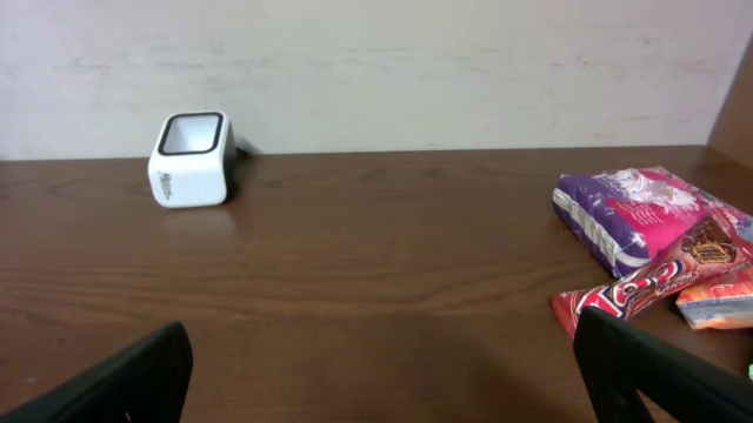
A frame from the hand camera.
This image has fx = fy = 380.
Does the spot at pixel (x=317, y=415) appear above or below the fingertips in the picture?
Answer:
below
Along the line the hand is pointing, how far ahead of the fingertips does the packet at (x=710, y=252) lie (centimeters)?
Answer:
18.9 cm
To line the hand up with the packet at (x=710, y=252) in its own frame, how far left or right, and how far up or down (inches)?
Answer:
10.5 in right and 3.3 in down
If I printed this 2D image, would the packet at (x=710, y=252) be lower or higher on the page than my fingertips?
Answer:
higher
